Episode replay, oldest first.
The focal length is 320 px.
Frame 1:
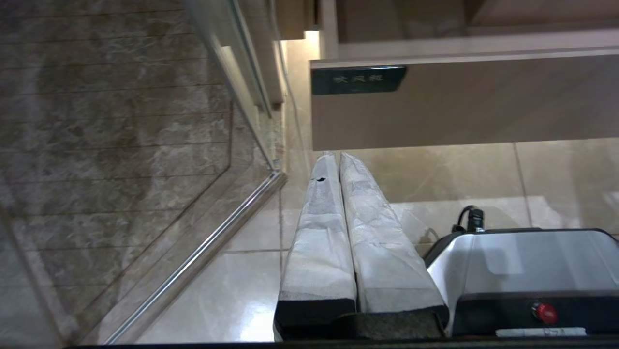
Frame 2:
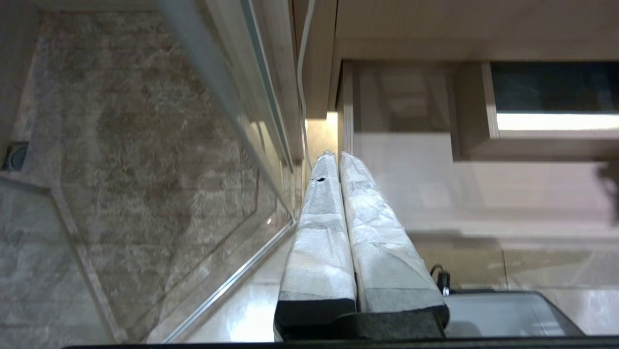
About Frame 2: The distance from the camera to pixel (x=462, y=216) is 62 cm.
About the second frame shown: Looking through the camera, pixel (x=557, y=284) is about 85 cm away.
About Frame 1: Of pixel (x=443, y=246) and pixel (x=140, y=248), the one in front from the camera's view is pixel (x=443, y=246).
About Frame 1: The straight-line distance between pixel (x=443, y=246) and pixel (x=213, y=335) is 47 cm.
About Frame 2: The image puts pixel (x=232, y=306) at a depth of 79 cm.
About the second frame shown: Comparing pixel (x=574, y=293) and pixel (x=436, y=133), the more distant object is pixel (x=574, y=293).
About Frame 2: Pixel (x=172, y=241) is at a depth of 81 cm.
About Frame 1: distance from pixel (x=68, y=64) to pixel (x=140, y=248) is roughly 50 cm
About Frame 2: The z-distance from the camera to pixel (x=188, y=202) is 83 cm.
